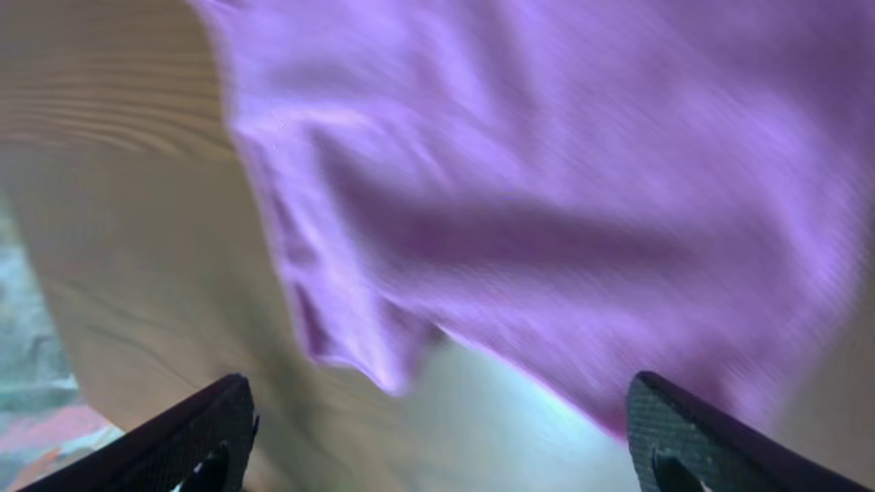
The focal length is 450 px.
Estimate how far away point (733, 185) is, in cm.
15.1
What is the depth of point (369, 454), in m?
0.331
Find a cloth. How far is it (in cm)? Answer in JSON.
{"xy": [561, 175], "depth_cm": 18.1}
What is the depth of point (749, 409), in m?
0.174
